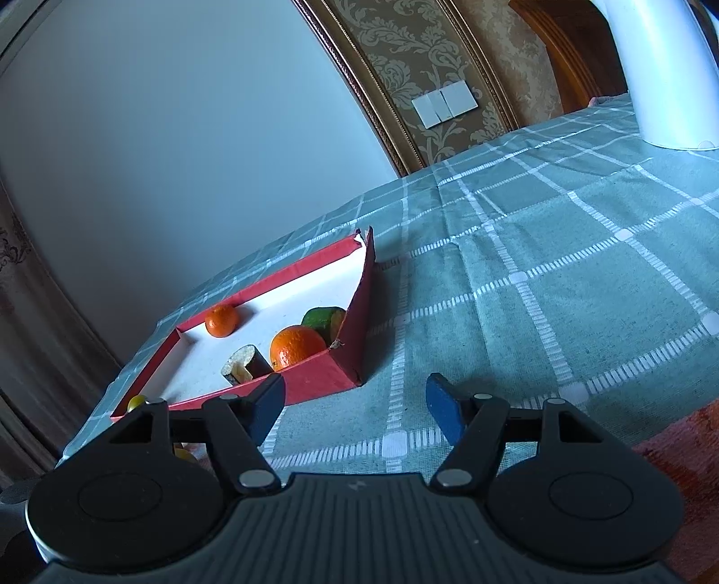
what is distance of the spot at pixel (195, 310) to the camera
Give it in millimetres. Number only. 626
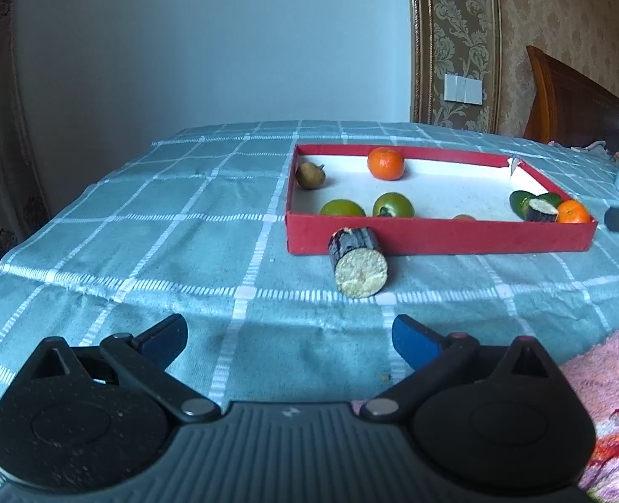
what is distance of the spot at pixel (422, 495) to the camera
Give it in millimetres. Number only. 38
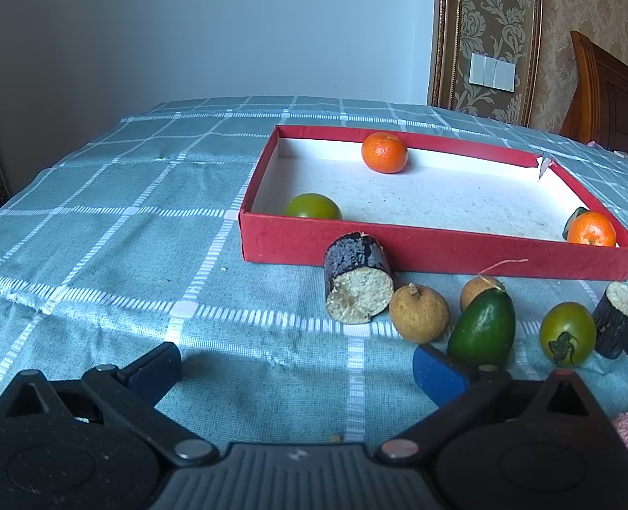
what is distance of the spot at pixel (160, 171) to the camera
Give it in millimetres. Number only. 327
